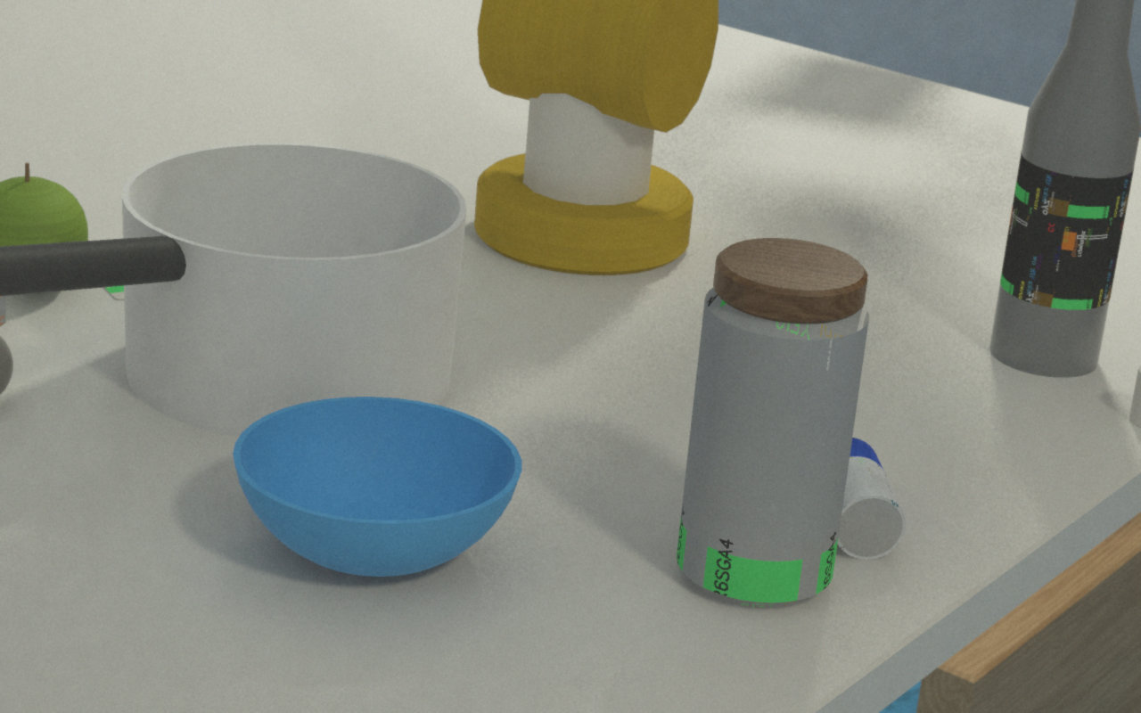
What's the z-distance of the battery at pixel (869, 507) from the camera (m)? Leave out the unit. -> 1.066
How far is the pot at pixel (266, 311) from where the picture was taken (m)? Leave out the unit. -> 1.112
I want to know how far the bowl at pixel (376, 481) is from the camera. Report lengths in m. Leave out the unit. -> 1.085
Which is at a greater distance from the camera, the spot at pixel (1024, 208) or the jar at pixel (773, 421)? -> spot at pixel (1024, 208)
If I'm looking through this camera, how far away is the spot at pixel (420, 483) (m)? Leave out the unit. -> 1.083
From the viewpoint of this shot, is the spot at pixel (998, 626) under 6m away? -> yes
